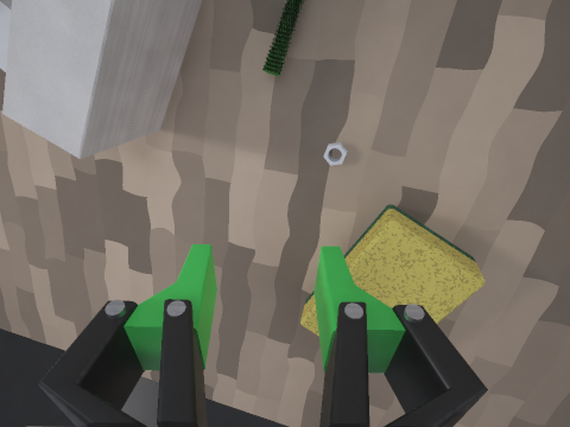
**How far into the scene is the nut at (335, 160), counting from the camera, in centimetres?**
23.1 cm.

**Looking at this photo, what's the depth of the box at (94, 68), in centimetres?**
15.9 cm.

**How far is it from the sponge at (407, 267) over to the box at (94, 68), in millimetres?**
203 mm.

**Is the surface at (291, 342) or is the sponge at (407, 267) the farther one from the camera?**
The surface at (291, 342).

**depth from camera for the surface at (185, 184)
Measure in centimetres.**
26.8 cm.

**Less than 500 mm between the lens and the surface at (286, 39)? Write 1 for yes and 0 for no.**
1

